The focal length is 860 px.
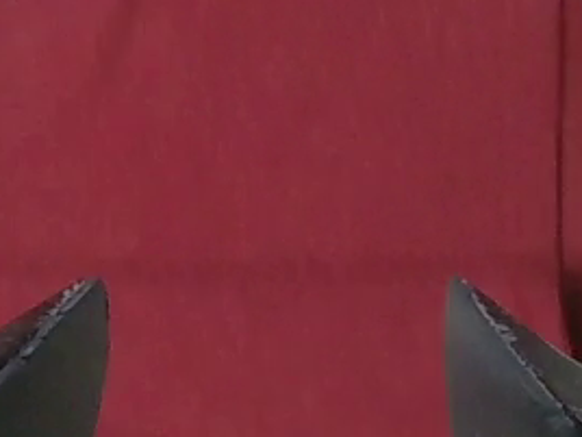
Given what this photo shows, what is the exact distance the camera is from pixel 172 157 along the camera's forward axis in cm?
33.5

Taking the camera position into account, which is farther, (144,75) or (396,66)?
(144,75)

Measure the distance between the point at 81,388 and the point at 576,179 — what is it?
18.1 centimetres

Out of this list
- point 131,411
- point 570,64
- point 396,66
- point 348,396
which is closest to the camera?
point 570,64

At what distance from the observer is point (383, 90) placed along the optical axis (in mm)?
290

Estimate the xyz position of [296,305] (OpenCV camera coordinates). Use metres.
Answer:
(0.002, 0.032, 0.314)

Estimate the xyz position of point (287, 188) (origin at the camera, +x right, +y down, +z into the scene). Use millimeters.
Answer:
(-1, -11, 312)

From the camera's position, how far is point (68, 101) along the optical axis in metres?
0.36

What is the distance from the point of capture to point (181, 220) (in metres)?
0.34

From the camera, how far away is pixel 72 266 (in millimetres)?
365

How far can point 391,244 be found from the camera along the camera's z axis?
0.29 meters

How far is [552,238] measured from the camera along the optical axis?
266mm

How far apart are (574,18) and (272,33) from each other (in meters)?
0.11

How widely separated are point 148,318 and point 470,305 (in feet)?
0.77

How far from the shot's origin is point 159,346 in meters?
0.35

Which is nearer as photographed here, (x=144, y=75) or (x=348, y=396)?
(x=348, y=396)

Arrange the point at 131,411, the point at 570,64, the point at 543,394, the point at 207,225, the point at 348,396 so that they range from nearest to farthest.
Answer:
1. the point at 543,394
2. the point at 570,64
3. the point at 348,396
4. the point at 207,225
5. the point at 131,411

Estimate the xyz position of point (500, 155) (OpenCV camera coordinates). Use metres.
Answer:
(0.067, -0.020, 0.273)

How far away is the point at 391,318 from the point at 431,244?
0.03 metres

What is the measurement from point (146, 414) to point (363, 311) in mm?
110

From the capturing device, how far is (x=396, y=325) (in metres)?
0.29

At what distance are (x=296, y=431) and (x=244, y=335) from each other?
0.04 m

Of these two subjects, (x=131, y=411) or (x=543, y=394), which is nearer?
(x=543, y=394)
